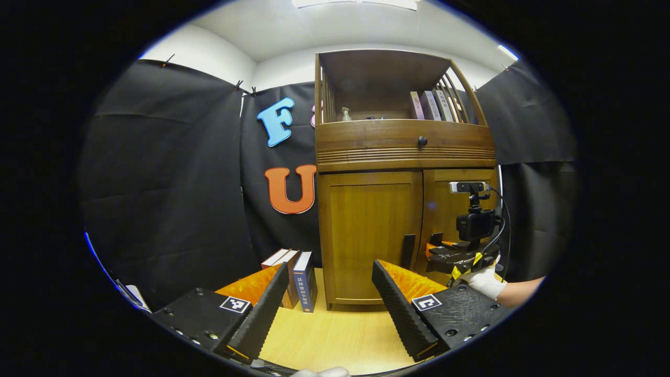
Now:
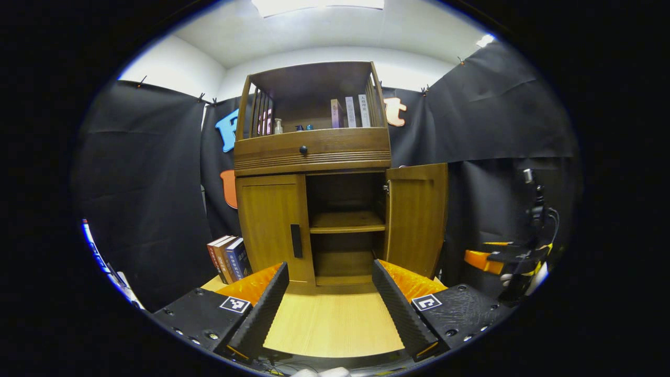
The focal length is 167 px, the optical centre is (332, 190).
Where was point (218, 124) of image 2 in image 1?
[260, 115]
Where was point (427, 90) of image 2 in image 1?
[477, 91]
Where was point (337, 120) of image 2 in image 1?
[421, 114]
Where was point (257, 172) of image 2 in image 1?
[355, 167]
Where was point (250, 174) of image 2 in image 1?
[344, 170]
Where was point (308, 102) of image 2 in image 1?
[376, 93]
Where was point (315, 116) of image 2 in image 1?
[386, 109]
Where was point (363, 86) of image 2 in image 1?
[436, 82]
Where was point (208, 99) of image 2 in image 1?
[246, 87]
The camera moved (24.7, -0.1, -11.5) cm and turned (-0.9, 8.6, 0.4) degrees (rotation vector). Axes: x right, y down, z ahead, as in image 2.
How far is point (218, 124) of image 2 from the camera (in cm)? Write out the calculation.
Match in image 1: (260, 115)
Lens distortion: too large to triangulate
Depth ~ 93.4 cm
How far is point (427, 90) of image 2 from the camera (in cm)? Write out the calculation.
Match in image 1: (477, 91)
Lens distortion: too large to triangulate
Depth ~ 90.6 cm
